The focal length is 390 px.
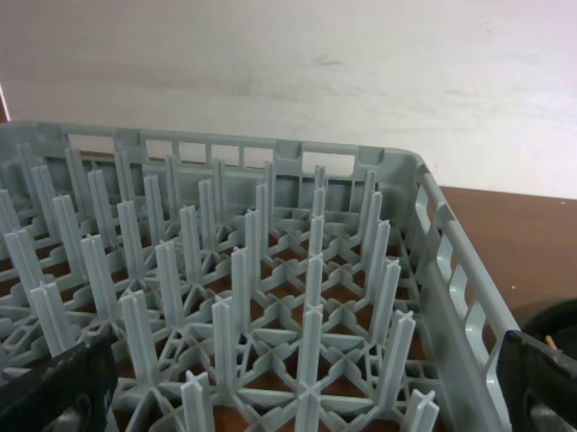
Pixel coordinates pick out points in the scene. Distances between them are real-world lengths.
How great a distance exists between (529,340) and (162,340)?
27.6 centimetres

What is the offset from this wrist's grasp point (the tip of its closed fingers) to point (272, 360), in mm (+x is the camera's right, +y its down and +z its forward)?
(-16, 72, 191)

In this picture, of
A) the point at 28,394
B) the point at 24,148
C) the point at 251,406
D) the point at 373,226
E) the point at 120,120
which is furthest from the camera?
the point at 120,120

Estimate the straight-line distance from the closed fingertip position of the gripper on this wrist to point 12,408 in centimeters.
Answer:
5.7

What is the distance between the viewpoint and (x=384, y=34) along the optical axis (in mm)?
525

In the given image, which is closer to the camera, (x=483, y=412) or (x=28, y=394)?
(x=28, y=394)

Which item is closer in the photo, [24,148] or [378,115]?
[24,148]

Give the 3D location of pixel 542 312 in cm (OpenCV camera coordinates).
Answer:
(23.0, 8.7, 33.8)

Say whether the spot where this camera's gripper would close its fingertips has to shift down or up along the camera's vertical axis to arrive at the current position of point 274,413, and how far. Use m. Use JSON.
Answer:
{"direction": "down", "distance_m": 0.091}

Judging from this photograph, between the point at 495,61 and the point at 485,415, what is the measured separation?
480mm

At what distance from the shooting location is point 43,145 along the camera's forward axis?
47.5cm

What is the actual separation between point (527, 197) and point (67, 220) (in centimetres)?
61.1

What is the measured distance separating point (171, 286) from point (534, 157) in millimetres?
554

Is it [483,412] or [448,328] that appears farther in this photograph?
[448,328]

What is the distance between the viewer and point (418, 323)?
12.92 inches

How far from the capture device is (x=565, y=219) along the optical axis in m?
0.531

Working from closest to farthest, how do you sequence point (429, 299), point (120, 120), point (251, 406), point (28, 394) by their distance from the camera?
point (28, 394) < point (251, 406) < point (429, 299) < point (120, 120)

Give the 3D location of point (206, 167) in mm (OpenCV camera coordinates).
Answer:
(-98, -59, 477)

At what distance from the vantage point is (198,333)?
1.014ft

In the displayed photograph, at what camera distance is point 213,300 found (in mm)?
339

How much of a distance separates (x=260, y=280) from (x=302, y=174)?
0.156 meters

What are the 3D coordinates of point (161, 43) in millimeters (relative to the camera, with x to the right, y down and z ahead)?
(-184, -251, 576)

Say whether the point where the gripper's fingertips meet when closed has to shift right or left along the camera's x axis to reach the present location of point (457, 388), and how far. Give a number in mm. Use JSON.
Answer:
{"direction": "right", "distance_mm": 107}

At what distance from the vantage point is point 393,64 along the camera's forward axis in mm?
540

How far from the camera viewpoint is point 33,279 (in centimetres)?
30.8

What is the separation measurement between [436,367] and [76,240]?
0.318 metres

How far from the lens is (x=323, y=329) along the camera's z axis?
0.314 metres
